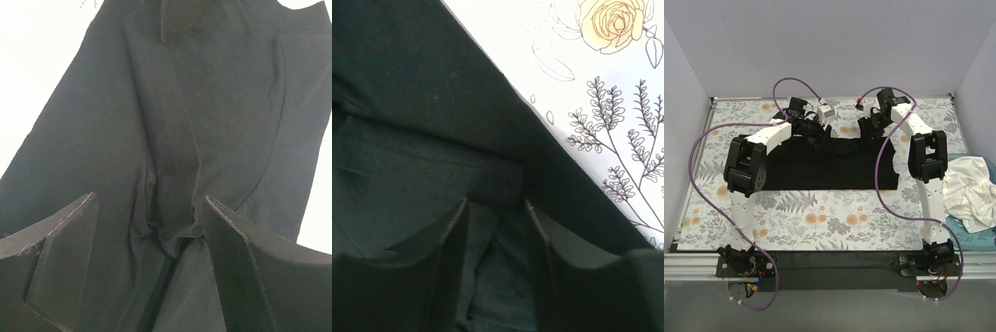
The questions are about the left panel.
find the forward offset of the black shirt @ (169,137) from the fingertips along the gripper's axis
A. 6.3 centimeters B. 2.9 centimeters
A

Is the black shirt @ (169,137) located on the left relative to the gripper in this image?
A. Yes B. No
B

